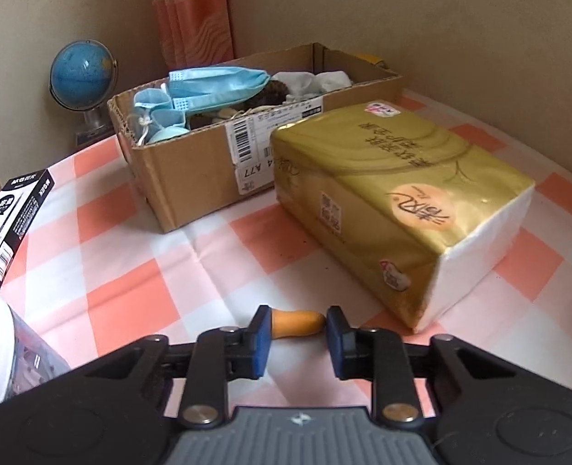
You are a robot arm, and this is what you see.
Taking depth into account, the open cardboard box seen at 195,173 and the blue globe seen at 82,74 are 84 cm apart.
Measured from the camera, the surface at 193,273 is 20 cm away.
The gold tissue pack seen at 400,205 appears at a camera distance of 14 cm.
